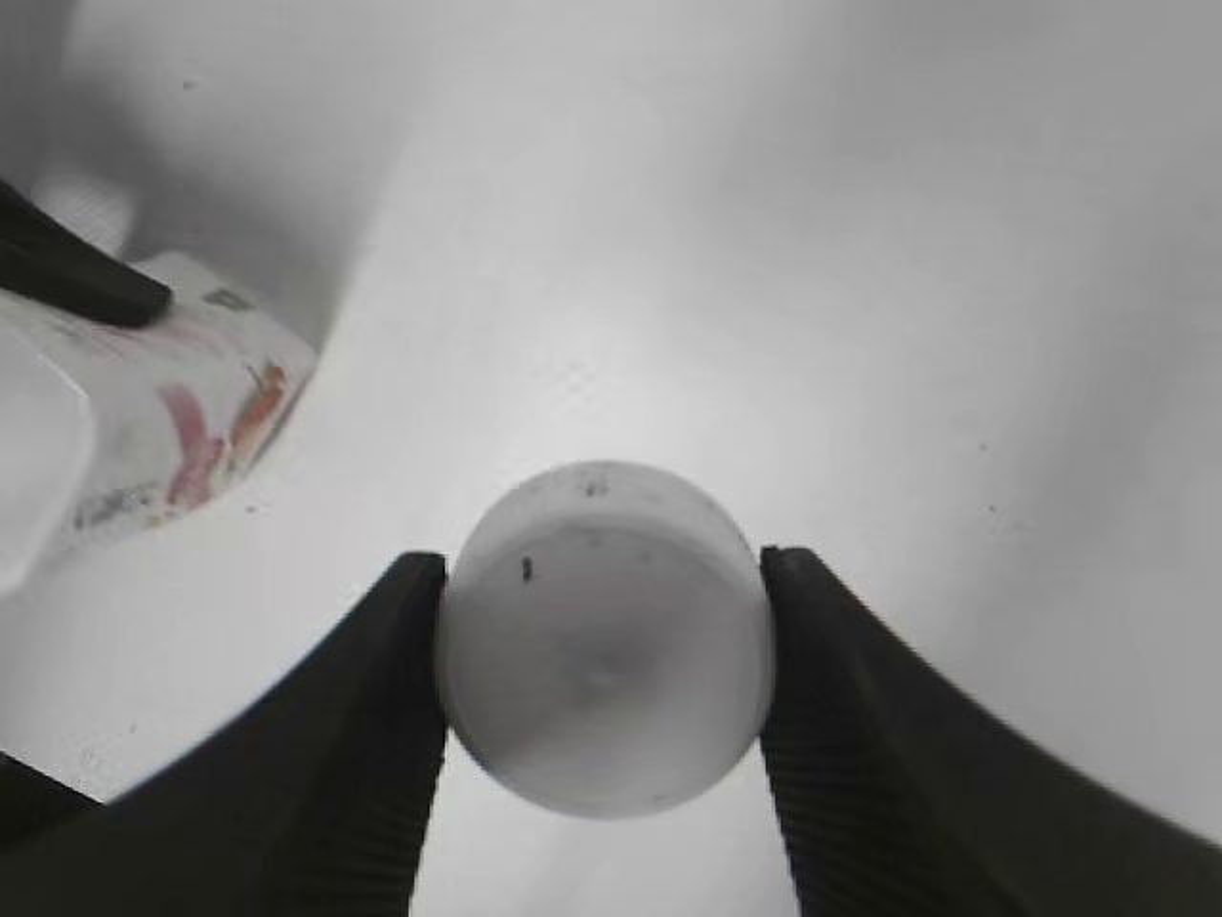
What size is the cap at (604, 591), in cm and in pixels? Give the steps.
True size: about 3.9 cm
Edge pixels: (604, 463), (604, 818)
Size in the image = 818 - 463 = 355 px
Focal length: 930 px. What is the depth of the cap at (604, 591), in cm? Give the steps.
Distance = focal length * true size / size in the image = 930 * 3.9 / 355 = 10.2 cm
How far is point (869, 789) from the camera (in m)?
0.077
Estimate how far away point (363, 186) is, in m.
0.248
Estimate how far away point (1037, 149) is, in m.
0.224
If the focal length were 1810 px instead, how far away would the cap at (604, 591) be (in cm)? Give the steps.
Distance = focal length * true size / size in the image = 1810 * 3.9 / 355 = 19.9 cm
